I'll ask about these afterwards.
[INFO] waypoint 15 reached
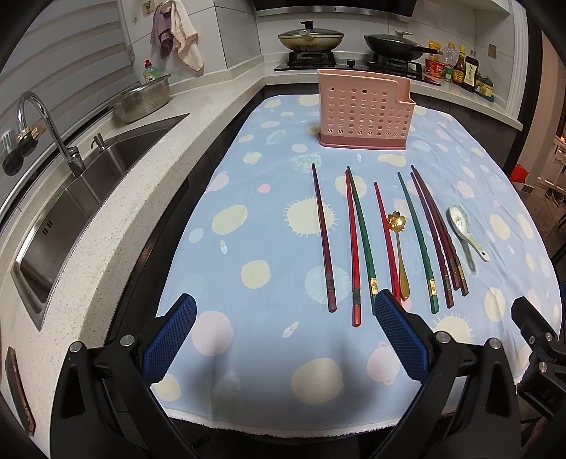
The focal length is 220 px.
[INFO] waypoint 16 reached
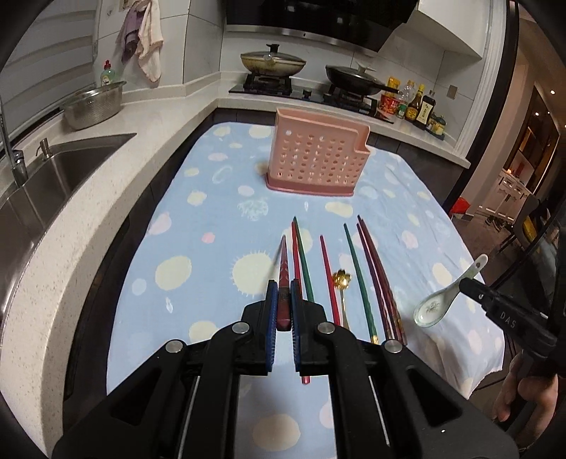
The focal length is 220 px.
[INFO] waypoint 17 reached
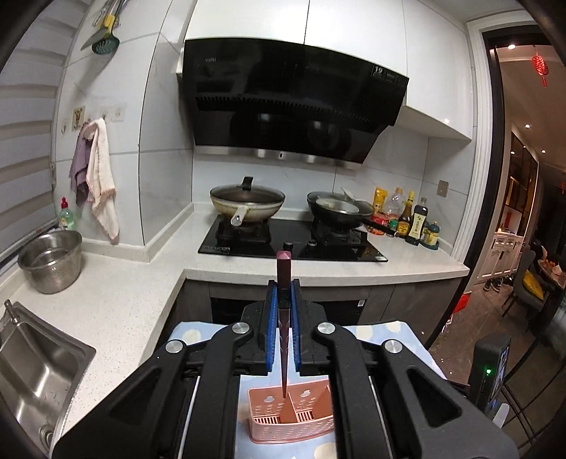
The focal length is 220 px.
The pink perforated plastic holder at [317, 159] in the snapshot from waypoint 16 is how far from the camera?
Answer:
36.6 centimetres
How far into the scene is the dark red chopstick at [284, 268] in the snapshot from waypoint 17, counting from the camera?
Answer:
12.5 centimetres
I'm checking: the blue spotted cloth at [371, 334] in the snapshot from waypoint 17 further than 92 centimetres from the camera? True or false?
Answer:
false
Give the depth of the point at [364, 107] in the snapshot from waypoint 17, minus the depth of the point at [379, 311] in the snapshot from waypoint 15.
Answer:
63.5 centimetres
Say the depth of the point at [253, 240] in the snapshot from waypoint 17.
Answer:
86.7 centimetres
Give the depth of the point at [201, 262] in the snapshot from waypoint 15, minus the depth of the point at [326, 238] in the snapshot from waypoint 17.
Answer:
-70.3 centimetres
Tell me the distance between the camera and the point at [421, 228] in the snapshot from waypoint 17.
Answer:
101.4 centimetres
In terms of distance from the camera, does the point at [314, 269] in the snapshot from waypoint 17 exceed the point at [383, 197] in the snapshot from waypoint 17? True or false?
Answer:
false
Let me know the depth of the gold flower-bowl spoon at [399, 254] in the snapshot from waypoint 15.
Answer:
23.2 centimetres
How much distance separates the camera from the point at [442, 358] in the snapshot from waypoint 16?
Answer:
20.7 centimetres
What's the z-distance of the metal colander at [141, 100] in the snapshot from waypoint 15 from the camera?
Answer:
53.3 centimetres
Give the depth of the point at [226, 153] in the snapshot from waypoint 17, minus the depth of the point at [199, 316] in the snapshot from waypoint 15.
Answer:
81.8 centimetres
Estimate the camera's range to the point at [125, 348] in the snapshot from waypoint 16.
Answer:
16.9 centimetres
